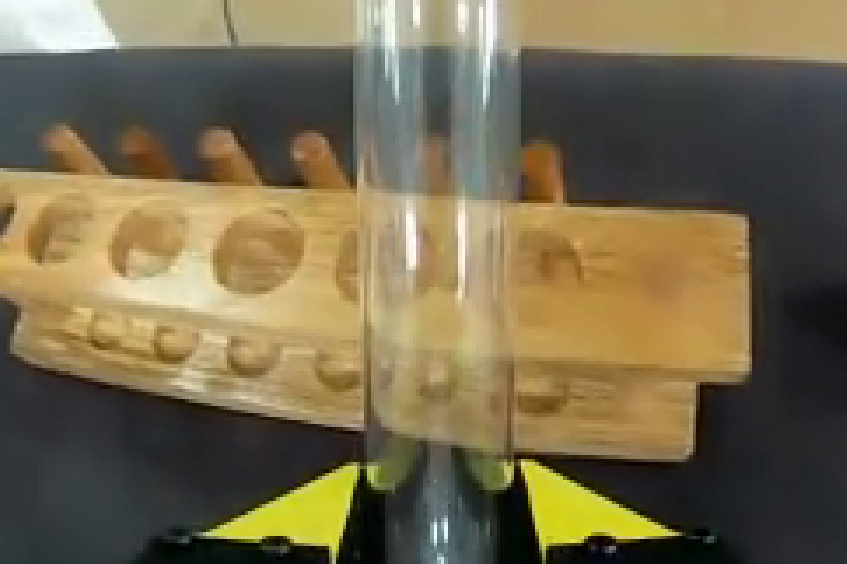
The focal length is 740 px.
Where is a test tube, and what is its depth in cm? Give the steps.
Pixel: (442, 71)
Endpoints: (362, 267), (509, 267)
Size in the image = 509 - 362 = 147 px
True size ≈ 1.9 cm
Distance = focal length * true size / size in the image = 740 * 1.9 / 147 = 9.6 cm
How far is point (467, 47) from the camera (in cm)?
9.3
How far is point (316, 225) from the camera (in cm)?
16.1
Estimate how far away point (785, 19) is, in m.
1.27
